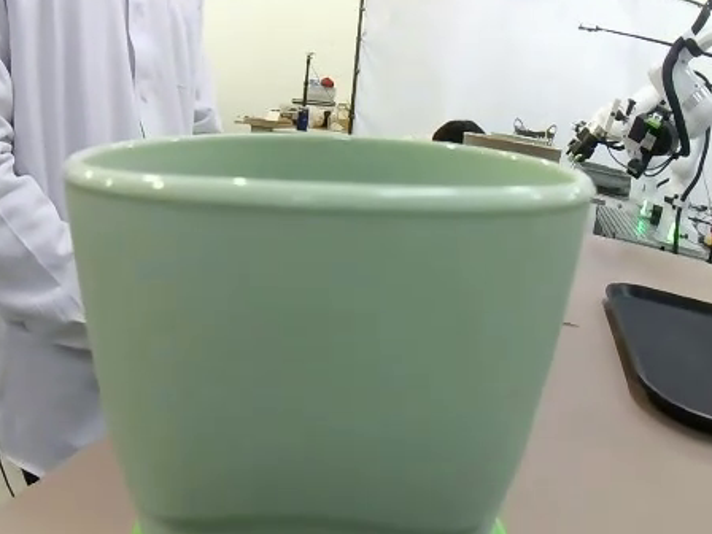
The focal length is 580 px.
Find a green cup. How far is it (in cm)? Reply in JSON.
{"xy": [326, 313], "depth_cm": 5.6}
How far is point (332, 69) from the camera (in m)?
4.984
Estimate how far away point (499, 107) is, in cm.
320.6
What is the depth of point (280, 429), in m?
0.063
